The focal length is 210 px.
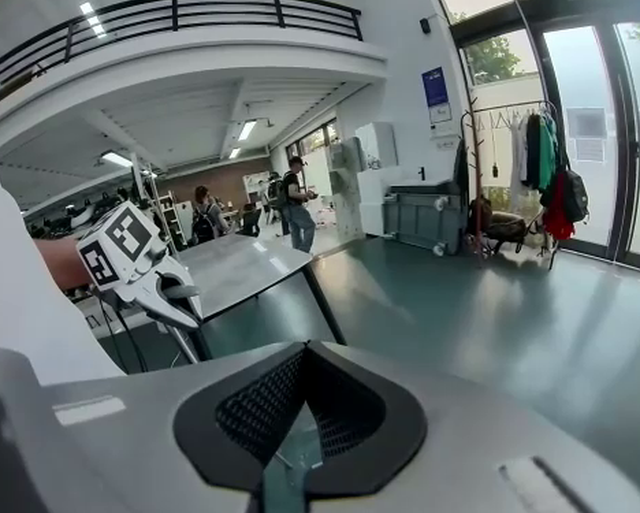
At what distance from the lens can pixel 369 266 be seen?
2.279 metres

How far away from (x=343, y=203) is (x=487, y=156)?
226.2 cm

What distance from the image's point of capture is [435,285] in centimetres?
167.4

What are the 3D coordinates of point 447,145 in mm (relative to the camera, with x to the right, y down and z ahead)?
(1523, -1280, 2049)

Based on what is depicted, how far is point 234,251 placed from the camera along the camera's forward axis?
4.053ft

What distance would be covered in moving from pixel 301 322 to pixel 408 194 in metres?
1.957

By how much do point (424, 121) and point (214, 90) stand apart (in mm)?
2749

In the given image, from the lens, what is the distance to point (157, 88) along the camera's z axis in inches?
51.11

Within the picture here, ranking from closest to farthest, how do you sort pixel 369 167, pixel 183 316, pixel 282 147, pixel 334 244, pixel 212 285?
pixel 183 316 < pixel 212 285 < pixel 369 167 < pixel 334 244 < pixel 282 147

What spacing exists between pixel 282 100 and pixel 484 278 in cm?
378.0

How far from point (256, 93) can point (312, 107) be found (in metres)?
1.452

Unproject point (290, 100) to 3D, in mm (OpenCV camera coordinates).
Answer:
(-489, -2714, 3040)

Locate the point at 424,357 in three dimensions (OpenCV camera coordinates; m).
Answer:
(0.596, 0.578, 1.062)

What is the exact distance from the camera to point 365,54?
1948 mm

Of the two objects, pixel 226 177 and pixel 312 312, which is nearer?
pixel 312 312

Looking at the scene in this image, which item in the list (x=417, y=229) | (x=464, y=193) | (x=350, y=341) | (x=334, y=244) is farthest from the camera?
(x=334, y=244)

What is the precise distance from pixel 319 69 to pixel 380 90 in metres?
1.085

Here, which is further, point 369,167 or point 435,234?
point 369,167

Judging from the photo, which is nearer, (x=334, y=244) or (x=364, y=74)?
(x=364, y=74)

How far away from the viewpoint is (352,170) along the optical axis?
3.061 metres

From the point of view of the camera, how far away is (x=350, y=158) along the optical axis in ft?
9.780

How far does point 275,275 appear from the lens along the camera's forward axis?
0.775 m

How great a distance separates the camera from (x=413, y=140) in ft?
7.856
